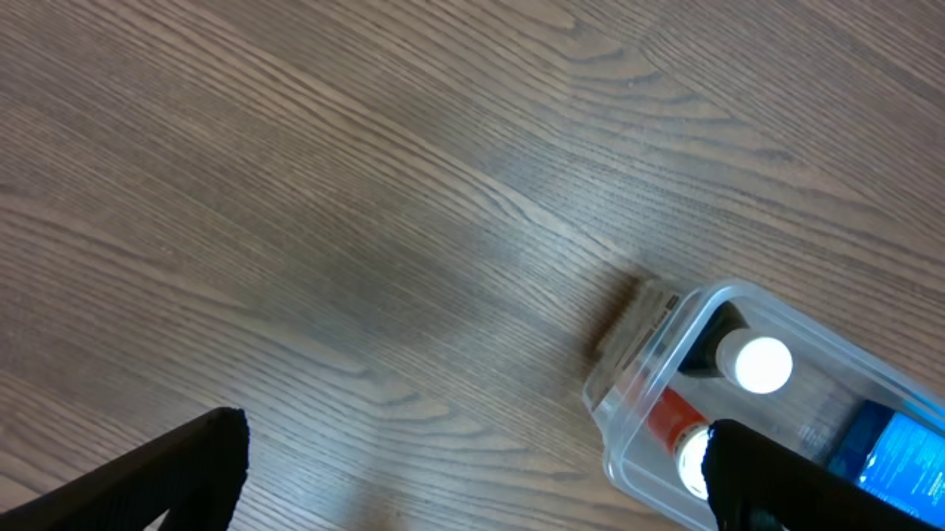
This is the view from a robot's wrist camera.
Tell me the sideways distance I'd have to cover to line up with the white cap seen at (753, 356). Tell me briefly.
It's 0.140 meters to the right.
I need the approach-axis distance from the fingertips to the white cap seen at (753, 356). Tell me briefly.
0.124 meters from the fingertips.
